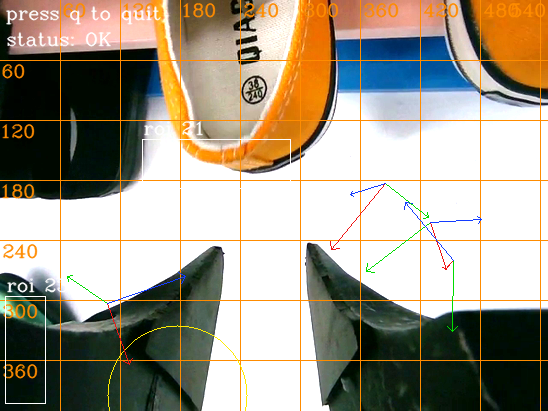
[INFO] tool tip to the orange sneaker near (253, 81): 70 mm
